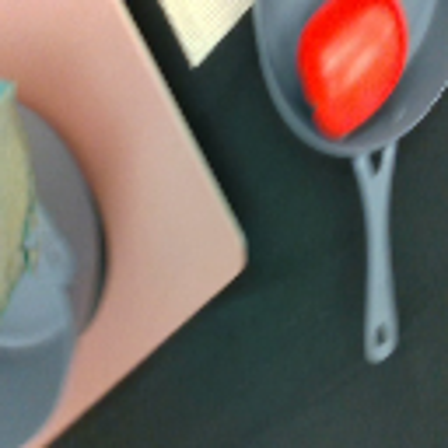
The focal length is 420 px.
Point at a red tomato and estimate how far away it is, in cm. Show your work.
Location: (351, 54)
Edge pixels: (299, 70), (400, 70)
Size in the image = 400 - 299 = 101 px
Actual size: about 5.3 cm
Distance = focal length * actual size / size in the image = 420 * 5.3 / 101 = 22.0 cm
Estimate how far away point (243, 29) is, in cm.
24.4
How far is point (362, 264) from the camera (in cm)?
28.4
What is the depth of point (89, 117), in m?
0.234
